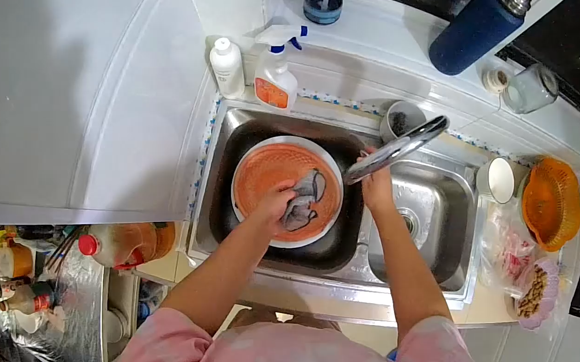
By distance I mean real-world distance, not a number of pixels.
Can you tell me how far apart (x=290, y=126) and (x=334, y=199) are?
0.757ft

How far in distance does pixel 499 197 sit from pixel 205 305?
2.602 feet

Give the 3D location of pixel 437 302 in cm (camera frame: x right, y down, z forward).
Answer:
(23.7, 19.5, 38.4)

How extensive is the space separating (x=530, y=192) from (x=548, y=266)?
26.6 centimetres

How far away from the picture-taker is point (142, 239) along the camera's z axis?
0.487 meters

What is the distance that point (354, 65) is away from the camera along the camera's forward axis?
543 millimetres

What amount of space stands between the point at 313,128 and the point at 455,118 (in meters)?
0.390

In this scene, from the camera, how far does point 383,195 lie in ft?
1.718

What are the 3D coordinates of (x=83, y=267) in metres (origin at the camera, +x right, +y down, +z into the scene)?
(-0.592, 0.238, 0.626)

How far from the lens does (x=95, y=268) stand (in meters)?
0.625

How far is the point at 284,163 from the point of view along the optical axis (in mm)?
767

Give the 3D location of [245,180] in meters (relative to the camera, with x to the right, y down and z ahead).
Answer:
(-0.121, -0.003, 0.764)

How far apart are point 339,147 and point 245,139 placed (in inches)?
10.15

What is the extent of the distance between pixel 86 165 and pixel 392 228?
0.485m

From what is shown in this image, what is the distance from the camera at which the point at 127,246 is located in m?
0.456

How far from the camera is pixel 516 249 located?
2.043 ft

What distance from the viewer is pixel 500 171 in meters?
0.644

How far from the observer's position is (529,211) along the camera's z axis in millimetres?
640
